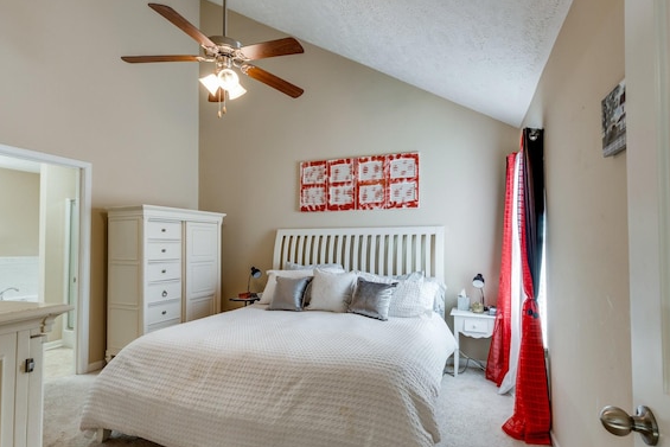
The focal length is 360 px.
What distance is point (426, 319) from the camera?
298 cm

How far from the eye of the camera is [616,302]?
123 cm

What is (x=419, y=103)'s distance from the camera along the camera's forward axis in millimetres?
3954

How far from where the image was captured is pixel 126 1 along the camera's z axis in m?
4.06

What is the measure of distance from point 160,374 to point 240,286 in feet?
8.64

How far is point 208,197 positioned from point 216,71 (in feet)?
9.10

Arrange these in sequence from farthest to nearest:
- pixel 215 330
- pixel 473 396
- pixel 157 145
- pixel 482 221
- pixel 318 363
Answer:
1. pixel 157 145
2. pixel 482 221
3. pixel 473 396
4. pixel 215 330
5. pixel 318 363

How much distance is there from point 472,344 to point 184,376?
2810 mm

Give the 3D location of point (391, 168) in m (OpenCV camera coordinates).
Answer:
(0.63, -0.60, 4.02)

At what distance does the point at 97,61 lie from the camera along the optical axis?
3.80 meters

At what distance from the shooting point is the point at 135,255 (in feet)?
11.8

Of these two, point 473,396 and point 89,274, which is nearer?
point 473,396

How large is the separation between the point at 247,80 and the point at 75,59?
1844mm

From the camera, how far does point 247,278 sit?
4717 millimetres

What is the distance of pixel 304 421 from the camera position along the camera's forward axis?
69.8 inches

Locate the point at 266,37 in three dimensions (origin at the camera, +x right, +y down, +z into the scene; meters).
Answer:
(-0.86, -2.34, 4.65)

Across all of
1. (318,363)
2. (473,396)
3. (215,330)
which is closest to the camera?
(318,363)

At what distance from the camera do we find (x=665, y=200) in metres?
0.57

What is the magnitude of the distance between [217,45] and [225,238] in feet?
9.71

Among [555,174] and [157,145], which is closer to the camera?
[555,174]

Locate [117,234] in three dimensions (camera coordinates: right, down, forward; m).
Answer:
(-2.21, 0.11, 3.73)

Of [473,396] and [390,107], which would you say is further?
[390,107]

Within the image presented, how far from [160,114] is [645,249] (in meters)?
4.87
